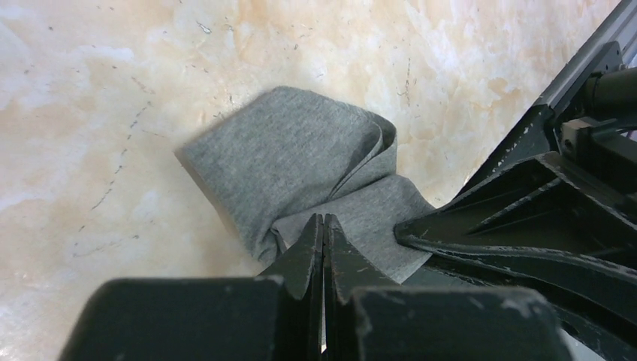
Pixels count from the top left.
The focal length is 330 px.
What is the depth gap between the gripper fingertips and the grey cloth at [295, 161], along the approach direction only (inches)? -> About 1.4 in along the axis.
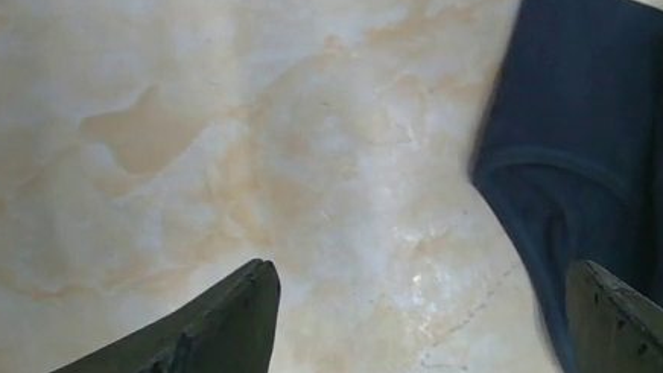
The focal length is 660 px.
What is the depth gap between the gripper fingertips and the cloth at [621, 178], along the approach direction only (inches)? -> About 5.1 in along the axis.
